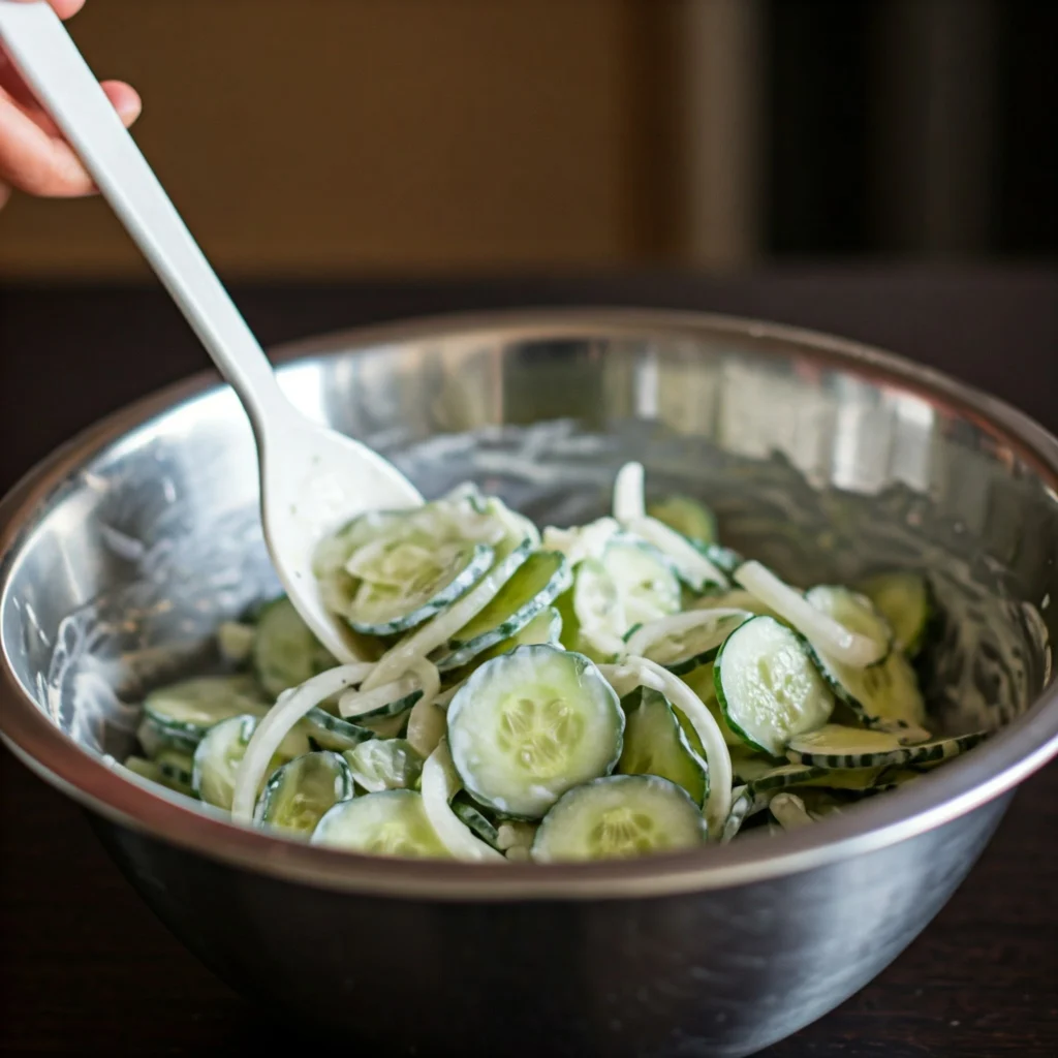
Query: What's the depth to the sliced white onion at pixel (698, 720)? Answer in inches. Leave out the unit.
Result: 19.3
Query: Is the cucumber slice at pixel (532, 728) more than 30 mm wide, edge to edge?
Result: yes
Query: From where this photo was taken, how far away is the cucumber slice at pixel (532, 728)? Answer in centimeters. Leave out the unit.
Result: 48.7
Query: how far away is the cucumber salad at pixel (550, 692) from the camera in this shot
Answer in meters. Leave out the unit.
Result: 0.489
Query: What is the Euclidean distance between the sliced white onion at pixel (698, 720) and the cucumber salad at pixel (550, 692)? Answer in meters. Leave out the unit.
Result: 0.037
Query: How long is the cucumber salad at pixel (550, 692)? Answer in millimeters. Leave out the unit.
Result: 221
